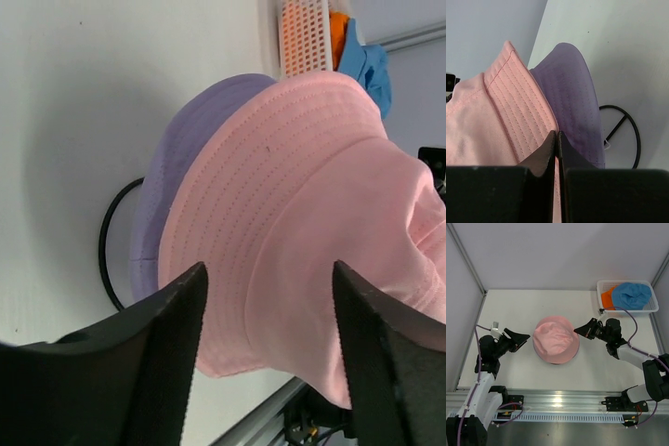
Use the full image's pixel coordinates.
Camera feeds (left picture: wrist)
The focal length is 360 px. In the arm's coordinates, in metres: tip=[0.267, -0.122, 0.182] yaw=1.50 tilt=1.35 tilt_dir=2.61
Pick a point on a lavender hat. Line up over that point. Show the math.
Lavender hat: pixel (172, 186)
Going straight down, the gripper lands at: (20, 278)
Offset right in the image ≈ 0.011 m
Offset up in the image ≈ 0.047 m
Image right, in the arm's axes = (cos(yaw), sin(yaw)) = (cos(1.50), sin(1.50)) = (0.071, 0.997)
Image up, in the arm's axes = (-sin(yaw), cos(yaw)) = (-0.997, 0.071)
Move = offset right · image right + offset up · image up = 0.011 · (0.071, 0.997) + 0.047 · (-0.997, 0.071) = (-0.046, 0.014) m
New position = tip + move = (0.267, -0.122) + (-0.046, 0.014) = (0.221, -0.108) m
Distance to move = √((-0.046)² + 0.014²) = 0.048 m
Lined up before moving (within 0.02 m)? 0.048 ≥ 0.02, so no
